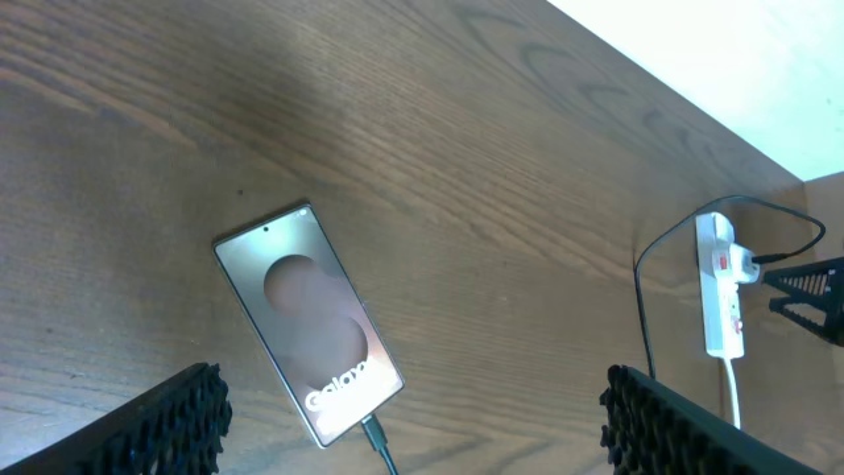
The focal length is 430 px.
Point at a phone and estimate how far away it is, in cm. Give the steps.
Location: (277, 257)
Endpoints: (259, 225), (362, 417)
Size in the image = √((362 − 259)² + (417 − 225)²) = 218 px
True size ≈ 15.9 cm
Depth = focal length × true size / size in the image = 430 × 15.9 / 218 = 31.4 cm
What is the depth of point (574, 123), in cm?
53.8
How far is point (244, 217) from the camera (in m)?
0.310
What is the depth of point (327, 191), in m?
0.347
